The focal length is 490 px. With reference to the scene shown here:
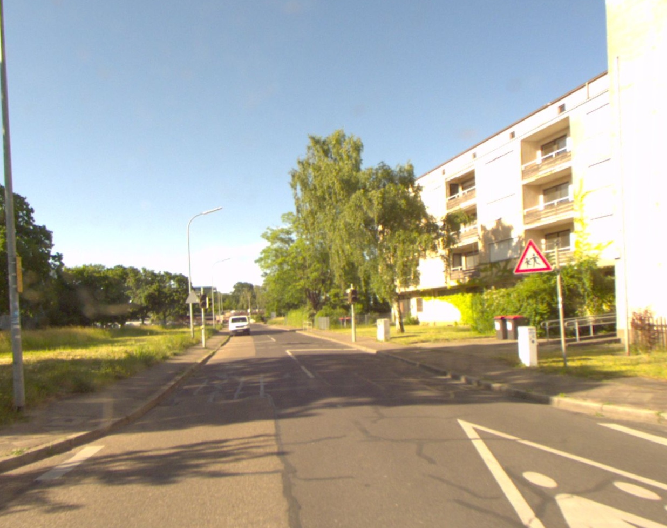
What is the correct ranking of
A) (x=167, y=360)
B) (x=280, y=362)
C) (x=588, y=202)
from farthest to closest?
(x=588, y=202) > (x=167, y=360) > (x=280, y=362)

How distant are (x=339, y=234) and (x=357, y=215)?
5.35 feet

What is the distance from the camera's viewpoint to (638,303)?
17727 mm

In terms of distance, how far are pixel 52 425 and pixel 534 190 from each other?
3182 centimetres

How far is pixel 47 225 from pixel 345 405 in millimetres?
48749

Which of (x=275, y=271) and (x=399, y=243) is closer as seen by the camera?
(x=399, y=243)

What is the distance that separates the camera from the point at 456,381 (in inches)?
481

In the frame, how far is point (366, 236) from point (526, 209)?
11.3 m

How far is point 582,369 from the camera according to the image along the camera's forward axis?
12260 millimetres

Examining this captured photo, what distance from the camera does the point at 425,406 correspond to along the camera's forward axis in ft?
28.8

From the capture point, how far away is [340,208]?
28.2 m

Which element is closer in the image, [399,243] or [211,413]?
[211,413]

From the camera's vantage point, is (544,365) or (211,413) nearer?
(211,413)

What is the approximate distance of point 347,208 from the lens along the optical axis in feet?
87.6

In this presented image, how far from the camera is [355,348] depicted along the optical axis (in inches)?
960

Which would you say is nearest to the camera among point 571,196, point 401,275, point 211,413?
point 211,413

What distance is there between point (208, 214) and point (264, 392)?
77.8ft

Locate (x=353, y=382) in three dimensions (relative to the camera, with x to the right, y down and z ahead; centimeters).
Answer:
(43, 292, 1193)

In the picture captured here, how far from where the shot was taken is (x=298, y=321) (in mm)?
67089

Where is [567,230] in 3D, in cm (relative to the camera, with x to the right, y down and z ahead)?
(1351, -178, 3173)

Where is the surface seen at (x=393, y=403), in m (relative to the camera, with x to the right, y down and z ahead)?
(1.04, 2.58, 9.07)

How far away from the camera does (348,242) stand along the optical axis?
2807 cm

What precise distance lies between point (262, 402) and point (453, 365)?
7327 millimetres
